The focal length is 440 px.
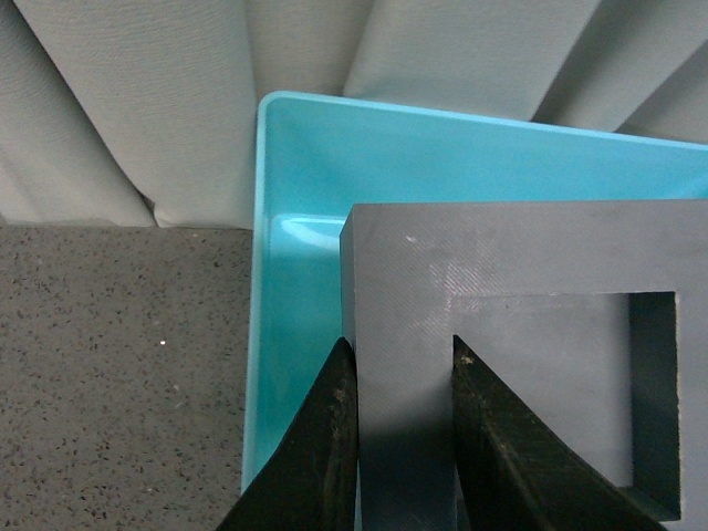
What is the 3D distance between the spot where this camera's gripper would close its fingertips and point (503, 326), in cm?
2.8

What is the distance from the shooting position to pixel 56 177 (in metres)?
0.236

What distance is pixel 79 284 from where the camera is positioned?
0.864 ft

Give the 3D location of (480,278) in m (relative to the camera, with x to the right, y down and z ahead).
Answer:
(0.027, 0.001, 0.093)

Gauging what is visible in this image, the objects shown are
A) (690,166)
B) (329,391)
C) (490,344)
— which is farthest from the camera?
(690,166)

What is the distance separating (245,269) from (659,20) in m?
0.257

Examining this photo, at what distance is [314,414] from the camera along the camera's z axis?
0.074 meters

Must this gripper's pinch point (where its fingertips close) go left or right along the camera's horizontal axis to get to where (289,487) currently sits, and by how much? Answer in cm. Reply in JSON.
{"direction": "left", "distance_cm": 1.9}

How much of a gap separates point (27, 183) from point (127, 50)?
13.7 cm

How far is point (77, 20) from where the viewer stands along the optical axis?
14.0 centimetres

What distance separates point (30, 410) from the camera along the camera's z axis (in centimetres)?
22.9

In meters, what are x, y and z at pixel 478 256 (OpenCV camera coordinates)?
(0.026, -0.003, 0.093)

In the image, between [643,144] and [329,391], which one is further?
[643,144]

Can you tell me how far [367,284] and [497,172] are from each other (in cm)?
21.4

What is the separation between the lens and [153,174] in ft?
0.714

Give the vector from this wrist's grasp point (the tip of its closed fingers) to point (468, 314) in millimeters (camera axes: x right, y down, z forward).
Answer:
(18, -8, 6)

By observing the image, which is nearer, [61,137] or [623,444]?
[623,444]

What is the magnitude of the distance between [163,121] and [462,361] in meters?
0.163

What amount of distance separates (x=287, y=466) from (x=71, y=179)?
0.783ft

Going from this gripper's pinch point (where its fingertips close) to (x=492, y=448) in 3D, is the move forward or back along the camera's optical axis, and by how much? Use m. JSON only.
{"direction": "back", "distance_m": 0.030}

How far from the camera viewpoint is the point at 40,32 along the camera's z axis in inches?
5.56

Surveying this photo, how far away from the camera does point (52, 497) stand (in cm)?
21.5

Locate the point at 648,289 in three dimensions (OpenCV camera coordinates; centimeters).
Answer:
(6.7, 0.4, 10.0)

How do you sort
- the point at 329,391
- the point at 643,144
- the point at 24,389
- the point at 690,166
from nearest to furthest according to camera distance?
the point at 329,391 → the point at 24,389 → the point at 643,144 → the point at 690,166

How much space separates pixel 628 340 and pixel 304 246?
21.5cm

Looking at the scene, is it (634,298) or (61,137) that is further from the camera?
(61,137)

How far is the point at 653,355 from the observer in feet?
0.351
